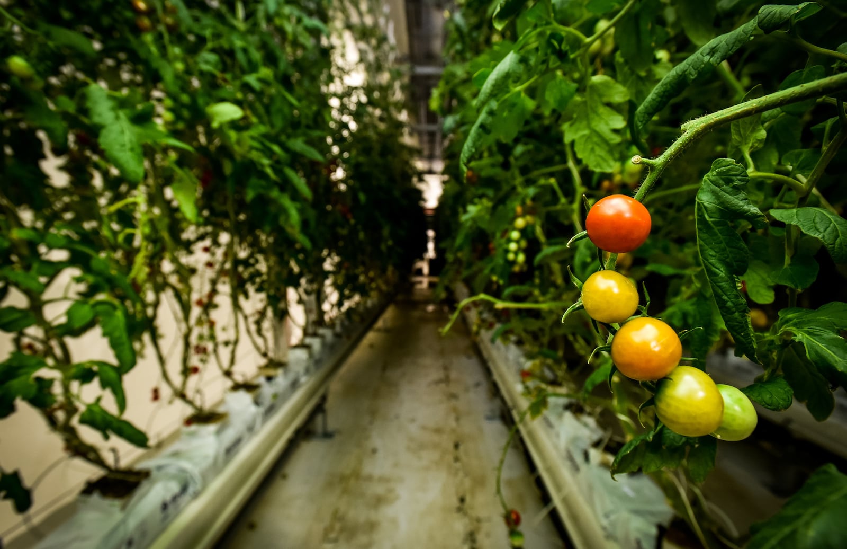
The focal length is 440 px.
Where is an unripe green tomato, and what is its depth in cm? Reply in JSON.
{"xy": [688, 403], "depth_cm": 23.4}
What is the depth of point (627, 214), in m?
0.223
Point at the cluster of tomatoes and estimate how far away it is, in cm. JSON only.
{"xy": [654, 335], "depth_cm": 22.7}
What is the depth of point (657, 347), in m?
0.227
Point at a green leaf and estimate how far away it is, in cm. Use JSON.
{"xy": [727, 245], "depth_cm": 25.1}
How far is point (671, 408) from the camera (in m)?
0.236
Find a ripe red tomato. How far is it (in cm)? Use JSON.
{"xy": [646, 349], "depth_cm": 22.7}
